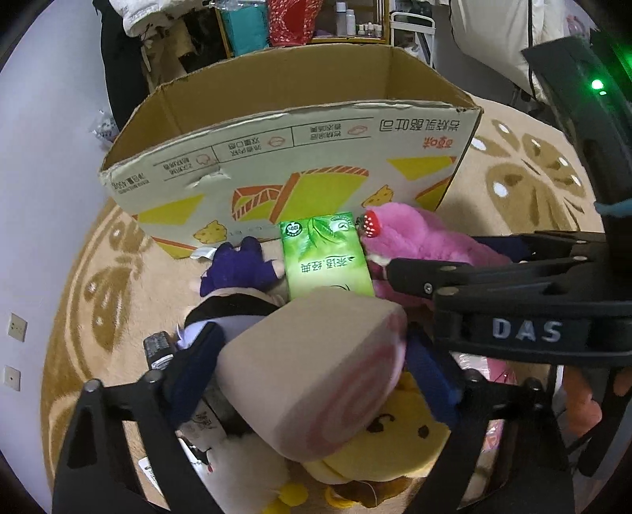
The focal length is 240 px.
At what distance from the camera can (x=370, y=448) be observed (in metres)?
0.086

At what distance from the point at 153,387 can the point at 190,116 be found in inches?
9.94

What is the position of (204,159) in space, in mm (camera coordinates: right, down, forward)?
(-57, -52, 111)

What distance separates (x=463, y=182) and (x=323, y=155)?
0.181 meters

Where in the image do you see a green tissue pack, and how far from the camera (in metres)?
(326, 257), 0.153 metres

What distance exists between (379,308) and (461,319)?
1.41 inches

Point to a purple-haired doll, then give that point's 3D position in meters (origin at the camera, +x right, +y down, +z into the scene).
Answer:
(237,273), at (-0.049, 0.010, 0.153)

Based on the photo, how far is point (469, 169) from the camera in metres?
0.226

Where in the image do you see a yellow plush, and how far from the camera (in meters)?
[394,446], 0.085 meters

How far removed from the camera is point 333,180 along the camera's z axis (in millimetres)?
147

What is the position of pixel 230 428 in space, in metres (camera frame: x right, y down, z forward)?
(-0.045, 0.092, 0.103)

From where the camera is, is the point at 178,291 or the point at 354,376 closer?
the point at 354,376

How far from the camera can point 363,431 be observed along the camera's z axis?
0.299 feet

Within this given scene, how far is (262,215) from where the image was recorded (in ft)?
0.540

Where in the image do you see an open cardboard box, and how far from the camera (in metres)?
(301, 157), 0.126 metres

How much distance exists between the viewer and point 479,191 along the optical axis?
0.686ft

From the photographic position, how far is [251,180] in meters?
0.134

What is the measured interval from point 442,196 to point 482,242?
57 millimetres

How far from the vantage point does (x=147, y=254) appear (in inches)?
7.91

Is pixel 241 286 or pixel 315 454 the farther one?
pixel 241 286

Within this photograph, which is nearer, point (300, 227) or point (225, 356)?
point (225, 356)

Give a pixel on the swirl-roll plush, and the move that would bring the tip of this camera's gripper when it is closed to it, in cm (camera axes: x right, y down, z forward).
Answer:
(316,376), offset (0.1, 0.2, -6.0)
